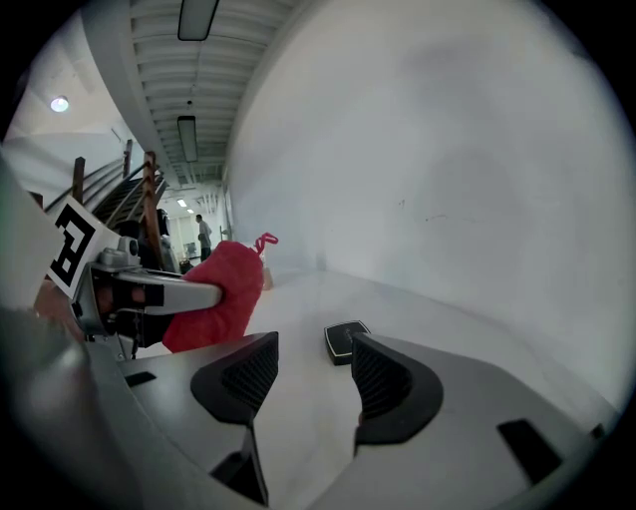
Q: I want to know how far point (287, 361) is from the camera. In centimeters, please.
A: 20.3 centimeters
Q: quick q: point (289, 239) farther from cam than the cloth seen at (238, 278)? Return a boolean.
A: true
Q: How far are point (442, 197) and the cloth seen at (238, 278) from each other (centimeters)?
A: 37.4 centimeters
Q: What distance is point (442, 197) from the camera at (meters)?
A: 0.242 meters
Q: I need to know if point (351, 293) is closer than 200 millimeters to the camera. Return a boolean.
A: false
